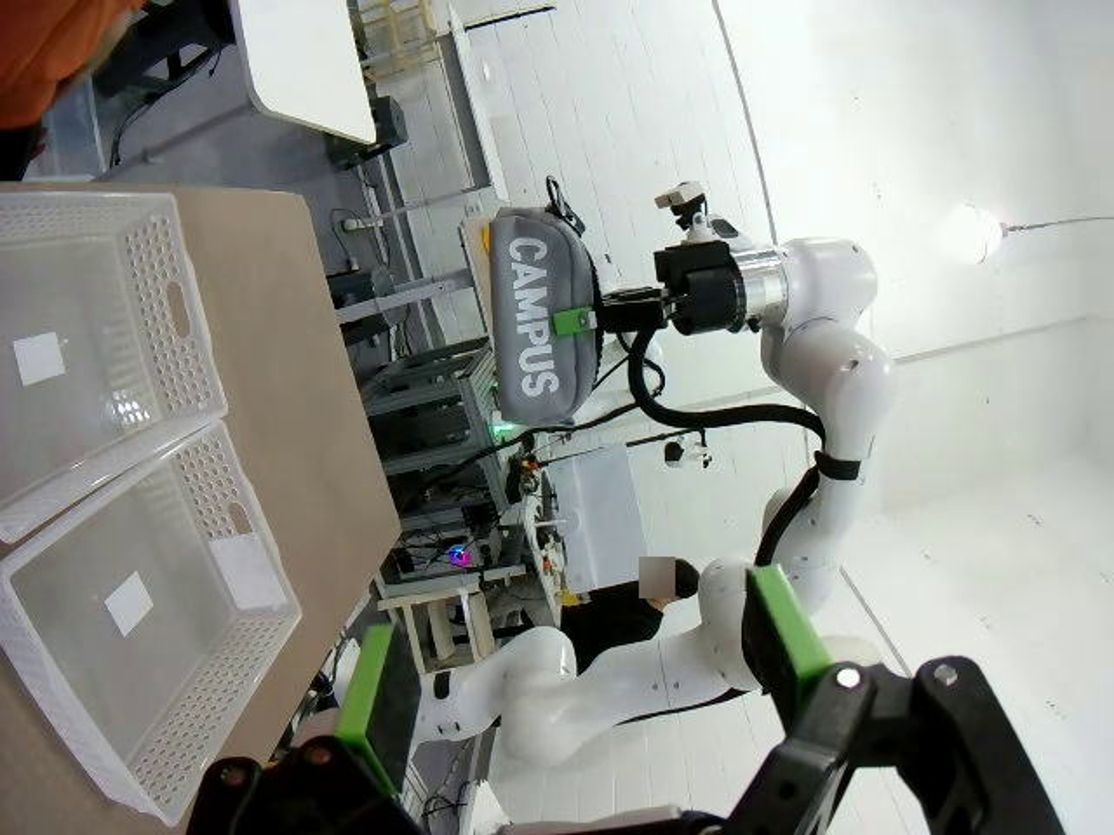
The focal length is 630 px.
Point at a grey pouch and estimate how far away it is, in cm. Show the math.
Pixel: (543, 277)
Opposite edges: (541, 210), (548, 423)
Apparent size = √((548 − 541)² + (423 − 210)²) = 213 px
Physical size ≈ 20.2 cm
Depth = focal length × physical size / apparent size = 630 × 20.2 / 213 = 59.7 cm
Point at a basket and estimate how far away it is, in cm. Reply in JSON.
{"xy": [148, 607], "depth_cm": 44.7}
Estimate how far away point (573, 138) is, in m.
3.523
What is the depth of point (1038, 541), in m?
3.168
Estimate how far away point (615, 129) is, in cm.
349.1
